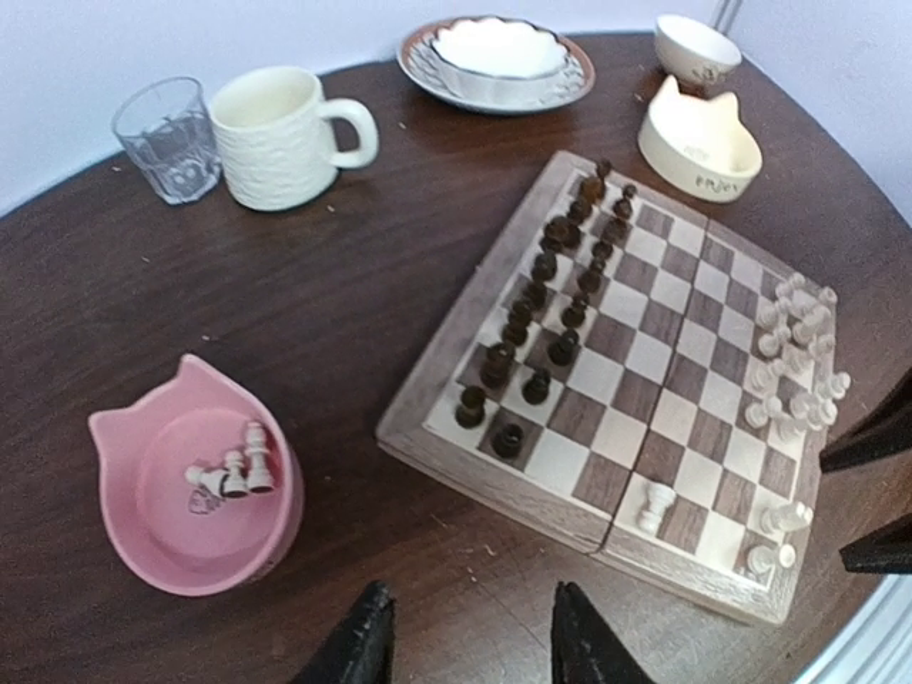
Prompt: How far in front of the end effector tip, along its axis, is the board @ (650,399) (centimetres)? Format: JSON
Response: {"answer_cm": 19.0}

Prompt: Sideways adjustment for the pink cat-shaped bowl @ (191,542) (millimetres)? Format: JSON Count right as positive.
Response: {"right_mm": -170}

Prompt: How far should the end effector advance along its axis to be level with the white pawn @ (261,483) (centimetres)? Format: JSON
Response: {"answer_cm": 13.3}

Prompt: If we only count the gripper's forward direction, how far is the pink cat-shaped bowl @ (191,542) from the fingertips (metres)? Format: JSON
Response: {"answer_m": 0.110}

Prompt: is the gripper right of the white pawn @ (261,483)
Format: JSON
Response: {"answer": true}

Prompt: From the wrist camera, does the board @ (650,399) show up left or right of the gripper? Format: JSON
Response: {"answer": "right"}

